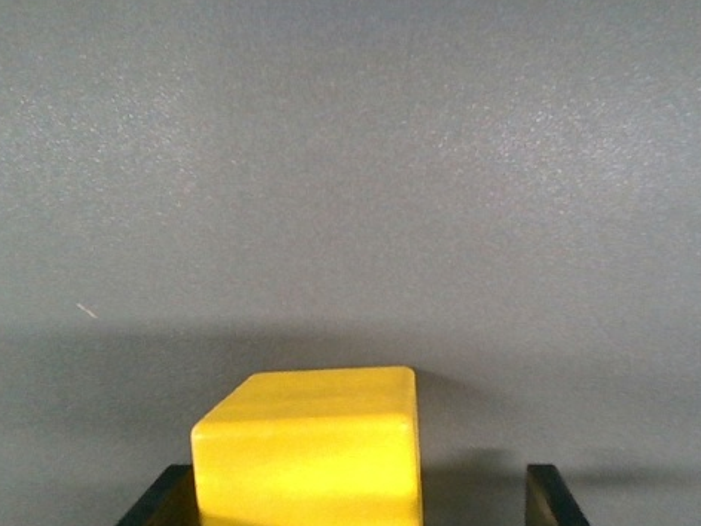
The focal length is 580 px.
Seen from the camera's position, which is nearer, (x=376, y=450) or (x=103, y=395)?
(x=376, y=450)

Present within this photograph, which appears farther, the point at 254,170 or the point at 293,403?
the point at 254,170

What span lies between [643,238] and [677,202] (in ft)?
0.046

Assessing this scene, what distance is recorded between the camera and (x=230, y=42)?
0.170 metres

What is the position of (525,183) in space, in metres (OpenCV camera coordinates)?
(0.050, -0.023, 0.164)

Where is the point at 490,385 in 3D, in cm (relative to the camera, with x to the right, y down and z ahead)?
(4.2, 3.6, 16.7)

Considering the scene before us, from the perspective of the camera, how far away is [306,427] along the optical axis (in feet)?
0.390

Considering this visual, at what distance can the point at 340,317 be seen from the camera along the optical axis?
170mm

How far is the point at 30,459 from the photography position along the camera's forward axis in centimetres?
18.0

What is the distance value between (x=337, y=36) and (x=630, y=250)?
0.343ft

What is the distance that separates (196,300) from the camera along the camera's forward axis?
17.4 cm

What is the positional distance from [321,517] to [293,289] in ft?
0.232

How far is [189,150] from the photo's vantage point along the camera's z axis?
6.78 inches

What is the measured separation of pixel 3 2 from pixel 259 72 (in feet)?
0.254

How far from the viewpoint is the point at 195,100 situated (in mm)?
171

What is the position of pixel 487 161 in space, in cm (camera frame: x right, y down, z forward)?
(4.0, -2.9, 16.5)

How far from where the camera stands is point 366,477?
117 millimetres

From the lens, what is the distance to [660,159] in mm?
160

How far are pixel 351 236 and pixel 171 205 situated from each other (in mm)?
54

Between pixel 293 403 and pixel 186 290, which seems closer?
pixel 293 403

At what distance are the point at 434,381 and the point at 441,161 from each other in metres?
0.064
